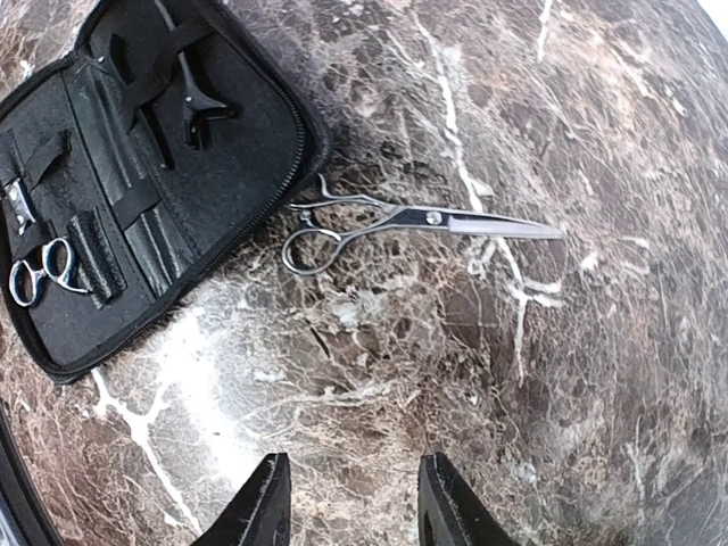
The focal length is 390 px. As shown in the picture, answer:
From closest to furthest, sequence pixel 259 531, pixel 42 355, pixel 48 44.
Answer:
pixel 259 531
pixel 42 355
pixel 48 44

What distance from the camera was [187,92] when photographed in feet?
0.567

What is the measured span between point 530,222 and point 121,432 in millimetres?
255

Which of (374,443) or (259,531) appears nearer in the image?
(259,531)

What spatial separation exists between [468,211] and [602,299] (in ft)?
0.306

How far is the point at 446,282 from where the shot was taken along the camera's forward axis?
190mm

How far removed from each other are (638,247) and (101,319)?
0.312m

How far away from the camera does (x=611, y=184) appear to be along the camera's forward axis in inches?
7.72

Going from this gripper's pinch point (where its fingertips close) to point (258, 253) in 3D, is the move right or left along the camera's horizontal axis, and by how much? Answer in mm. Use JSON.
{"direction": "left", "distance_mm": 48}

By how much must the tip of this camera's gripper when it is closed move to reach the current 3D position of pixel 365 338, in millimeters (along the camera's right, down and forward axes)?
(5, -21, 93)

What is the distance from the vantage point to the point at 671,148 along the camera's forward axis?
7.86 inches

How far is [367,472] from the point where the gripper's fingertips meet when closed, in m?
0.098

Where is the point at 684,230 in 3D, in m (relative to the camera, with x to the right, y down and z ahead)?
(0.219, -0.029, 0.193)

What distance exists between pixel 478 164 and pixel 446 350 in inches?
3.93

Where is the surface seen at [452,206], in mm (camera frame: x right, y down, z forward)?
(51, -35, 195)

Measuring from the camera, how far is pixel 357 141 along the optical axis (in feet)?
0.653

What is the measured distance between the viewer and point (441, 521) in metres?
0.071

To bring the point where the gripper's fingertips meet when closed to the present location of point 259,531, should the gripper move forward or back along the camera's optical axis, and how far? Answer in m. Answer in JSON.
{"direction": "back", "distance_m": 0.026}

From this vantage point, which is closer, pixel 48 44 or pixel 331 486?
pixel 331 486

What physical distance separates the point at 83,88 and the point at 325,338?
228 mm

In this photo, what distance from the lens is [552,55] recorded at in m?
0.207

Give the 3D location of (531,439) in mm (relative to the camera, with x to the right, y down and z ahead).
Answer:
(94, 88, 179)

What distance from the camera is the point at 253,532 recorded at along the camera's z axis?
63 millimetres

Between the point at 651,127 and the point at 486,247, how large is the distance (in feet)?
0.533

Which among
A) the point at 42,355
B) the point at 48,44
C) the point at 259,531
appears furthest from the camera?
the point at 48,44

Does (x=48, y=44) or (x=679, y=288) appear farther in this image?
(x=48, y=44)

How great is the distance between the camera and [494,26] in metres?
0.210
